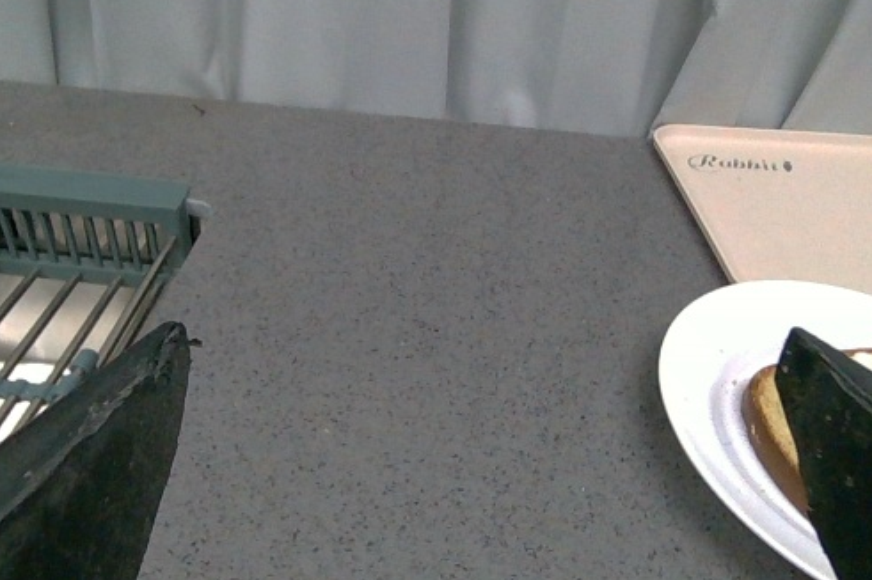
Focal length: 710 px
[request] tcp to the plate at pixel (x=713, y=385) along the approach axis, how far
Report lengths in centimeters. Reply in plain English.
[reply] The forward offset of the plate at pixel (x=713, y=385) from the gripper's fingertips along the tool axis is 22.2 cm.
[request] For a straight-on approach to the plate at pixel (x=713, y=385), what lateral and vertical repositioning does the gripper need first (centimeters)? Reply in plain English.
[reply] Centering the claw on the plate at pixel (x=713, y=385) means moving it 16.3 cm right and 21.4 cm down.
